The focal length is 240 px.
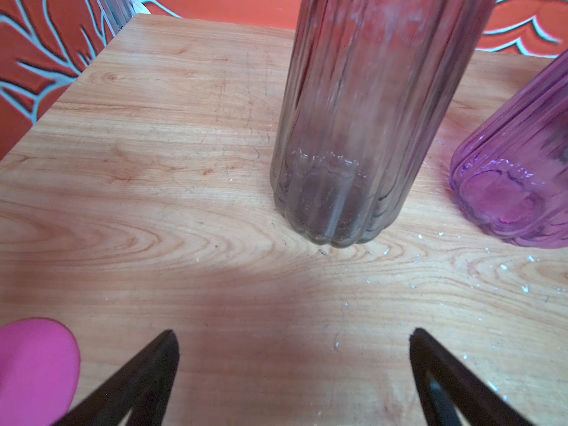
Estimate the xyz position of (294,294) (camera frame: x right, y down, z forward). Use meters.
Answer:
(0.008, 0.052, 0.166)

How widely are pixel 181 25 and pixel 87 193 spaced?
11.25 inches

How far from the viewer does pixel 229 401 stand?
5.41 inches

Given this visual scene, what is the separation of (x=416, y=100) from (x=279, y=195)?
0.10 m

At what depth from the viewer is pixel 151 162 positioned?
0.721 feet

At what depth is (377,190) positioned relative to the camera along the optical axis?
13.0 centimetres

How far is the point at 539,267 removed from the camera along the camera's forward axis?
0.588 feet

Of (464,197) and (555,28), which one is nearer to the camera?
(464,197)

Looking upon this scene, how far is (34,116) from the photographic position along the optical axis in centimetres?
29.3

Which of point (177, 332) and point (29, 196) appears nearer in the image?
point (177, 332)

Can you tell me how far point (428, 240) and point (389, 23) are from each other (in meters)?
0.16

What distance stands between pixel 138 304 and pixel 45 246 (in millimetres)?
86

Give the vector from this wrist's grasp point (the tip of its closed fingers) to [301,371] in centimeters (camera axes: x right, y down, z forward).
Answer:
(0.8, 4.0, 4.9)

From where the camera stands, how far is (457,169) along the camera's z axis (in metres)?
0.20

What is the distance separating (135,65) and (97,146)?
130mm

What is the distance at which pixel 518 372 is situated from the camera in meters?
0.15

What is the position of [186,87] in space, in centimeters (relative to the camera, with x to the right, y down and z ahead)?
(-11.2, -13.6, 27.6)

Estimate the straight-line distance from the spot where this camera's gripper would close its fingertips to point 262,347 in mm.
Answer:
64

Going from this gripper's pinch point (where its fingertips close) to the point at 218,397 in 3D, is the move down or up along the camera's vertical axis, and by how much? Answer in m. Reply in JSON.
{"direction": "down", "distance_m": 0.049}

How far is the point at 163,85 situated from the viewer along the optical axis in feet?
0.91

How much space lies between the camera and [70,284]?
166 mm

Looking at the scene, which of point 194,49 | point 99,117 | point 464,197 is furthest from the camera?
point 194,49

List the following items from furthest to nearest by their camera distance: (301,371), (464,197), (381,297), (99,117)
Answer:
(99,117)
(464,197)
(381,297)
(301,371)

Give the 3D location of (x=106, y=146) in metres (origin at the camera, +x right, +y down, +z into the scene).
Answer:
(-0.166, -0.059, 0.228)

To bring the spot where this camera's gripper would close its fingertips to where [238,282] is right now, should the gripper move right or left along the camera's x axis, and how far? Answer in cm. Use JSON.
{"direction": "left", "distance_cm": 3.4}

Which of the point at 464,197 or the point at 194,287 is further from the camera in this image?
the point at 464,197

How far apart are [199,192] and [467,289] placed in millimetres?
219
